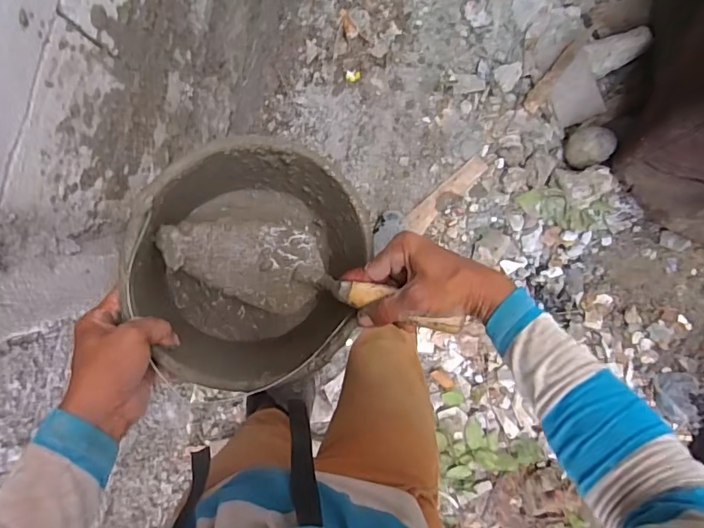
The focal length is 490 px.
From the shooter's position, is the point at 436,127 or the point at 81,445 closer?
the point at 81,445

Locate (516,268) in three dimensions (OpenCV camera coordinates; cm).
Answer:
(43.1, 1.1, 129.2)

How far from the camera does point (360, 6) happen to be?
48.57 inches

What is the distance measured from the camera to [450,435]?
1.311 meters

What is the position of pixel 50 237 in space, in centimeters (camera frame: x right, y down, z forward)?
(-34.5, -3.0, 56.5)

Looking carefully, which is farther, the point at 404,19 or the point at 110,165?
the point at 404,19

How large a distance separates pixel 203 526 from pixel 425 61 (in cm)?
115.7

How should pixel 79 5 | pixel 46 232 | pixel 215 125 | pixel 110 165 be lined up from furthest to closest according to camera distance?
1. pixel 215 125
2. pixel 110 165
3. pixel 46 232
4. pixel 79 5

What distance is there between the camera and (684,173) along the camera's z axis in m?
1.067

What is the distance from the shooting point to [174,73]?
77.5 cm

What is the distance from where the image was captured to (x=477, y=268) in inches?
17.27

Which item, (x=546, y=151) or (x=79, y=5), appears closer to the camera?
(x=79, y=5)

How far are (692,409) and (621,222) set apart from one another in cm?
51.2

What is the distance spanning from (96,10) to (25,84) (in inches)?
5.09

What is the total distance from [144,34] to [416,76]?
0.774 meters

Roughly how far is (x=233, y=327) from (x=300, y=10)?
3.033 ft

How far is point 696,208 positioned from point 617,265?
230 mm

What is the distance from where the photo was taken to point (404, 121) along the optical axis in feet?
4.079

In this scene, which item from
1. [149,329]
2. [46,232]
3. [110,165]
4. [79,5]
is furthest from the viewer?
[110,165]

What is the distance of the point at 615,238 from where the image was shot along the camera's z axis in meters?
1.289

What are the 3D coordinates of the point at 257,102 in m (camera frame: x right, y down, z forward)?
(-0.229, -0.393, 1.199)

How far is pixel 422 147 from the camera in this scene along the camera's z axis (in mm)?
1256

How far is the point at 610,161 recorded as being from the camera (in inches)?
48.37
